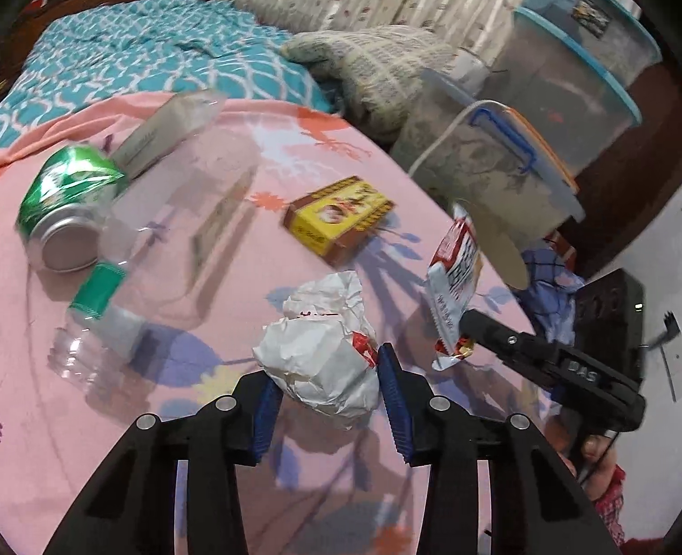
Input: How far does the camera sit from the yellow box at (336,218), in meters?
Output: 0.227 m.
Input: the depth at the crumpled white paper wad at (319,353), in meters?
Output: 0.092 m.
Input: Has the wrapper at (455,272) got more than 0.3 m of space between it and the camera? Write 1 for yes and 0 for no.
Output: 0
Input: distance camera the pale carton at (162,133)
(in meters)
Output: 0.147 m.
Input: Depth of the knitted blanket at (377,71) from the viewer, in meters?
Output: 0.501 m.
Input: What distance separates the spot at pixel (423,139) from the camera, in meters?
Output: 0.545 m.
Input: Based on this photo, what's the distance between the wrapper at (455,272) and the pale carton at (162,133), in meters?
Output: 0.222 m.
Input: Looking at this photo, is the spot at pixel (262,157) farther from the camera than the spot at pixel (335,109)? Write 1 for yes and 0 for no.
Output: 0
